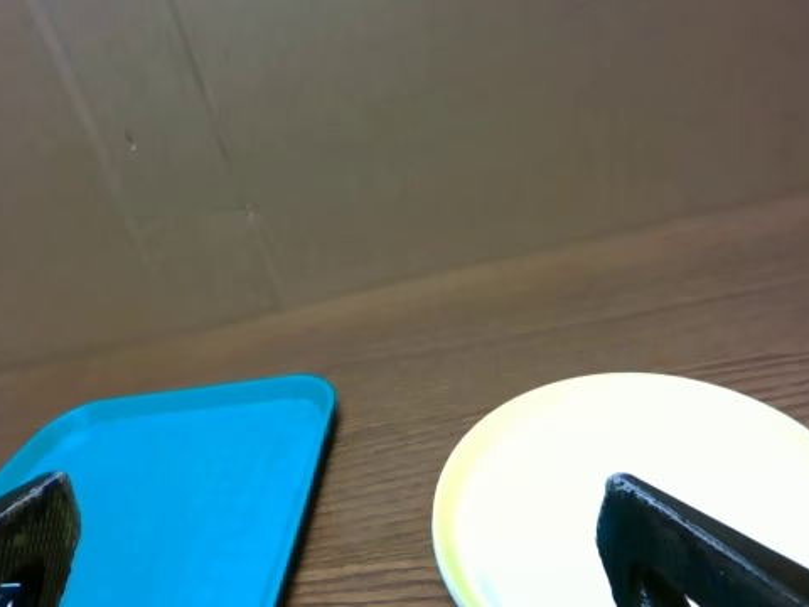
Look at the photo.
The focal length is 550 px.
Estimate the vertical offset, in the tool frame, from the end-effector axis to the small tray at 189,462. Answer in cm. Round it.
down 22 cm
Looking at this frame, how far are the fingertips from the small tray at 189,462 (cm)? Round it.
36 cm
